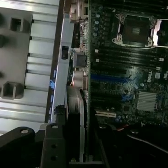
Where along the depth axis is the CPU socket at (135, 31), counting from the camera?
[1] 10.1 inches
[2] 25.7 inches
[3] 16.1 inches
3

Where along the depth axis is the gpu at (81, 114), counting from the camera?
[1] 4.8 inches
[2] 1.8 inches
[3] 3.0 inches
1

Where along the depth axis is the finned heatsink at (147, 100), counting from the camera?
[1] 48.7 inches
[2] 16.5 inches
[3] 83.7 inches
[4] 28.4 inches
2

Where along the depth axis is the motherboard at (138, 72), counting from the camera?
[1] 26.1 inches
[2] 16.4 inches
2

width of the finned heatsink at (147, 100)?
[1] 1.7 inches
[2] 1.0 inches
1

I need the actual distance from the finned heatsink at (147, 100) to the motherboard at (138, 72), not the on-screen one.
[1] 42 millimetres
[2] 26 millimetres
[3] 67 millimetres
3

